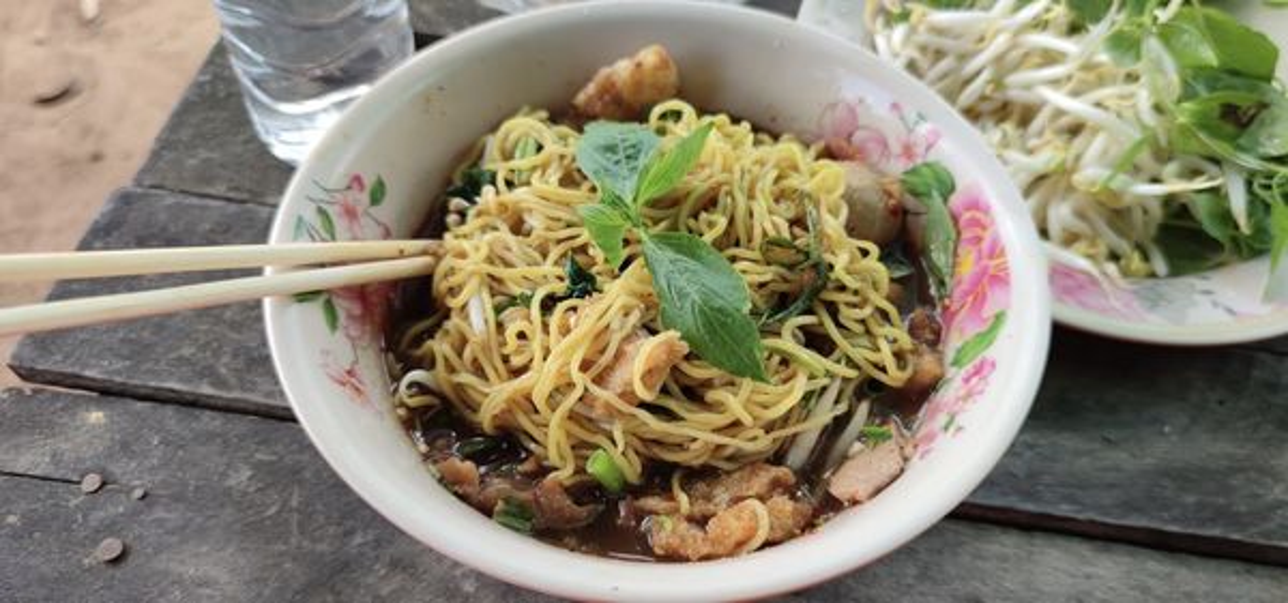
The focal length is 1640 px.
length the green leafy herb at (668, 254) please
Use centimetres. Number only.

7

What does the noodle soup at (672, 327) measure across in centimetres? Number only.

14

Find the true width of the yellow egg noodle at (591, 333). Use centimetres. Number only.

12

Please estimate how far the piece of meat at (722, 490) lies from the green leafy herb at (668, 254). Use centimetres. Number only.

6

